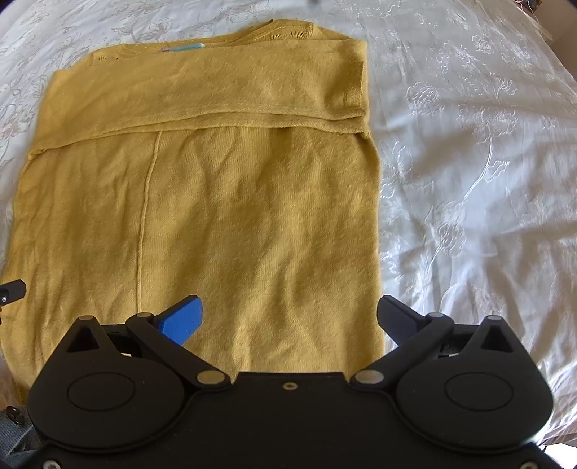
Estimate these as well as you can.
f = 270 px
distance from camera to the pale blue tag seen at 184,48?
~24.2 cm

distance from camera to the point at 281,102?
~22.4 cm

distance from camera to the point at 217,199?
~20.0 cm

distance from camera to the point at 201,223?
~19.5 cm

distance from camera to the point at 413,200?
~21.6 cm

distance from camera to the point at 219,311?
~17.8 cm

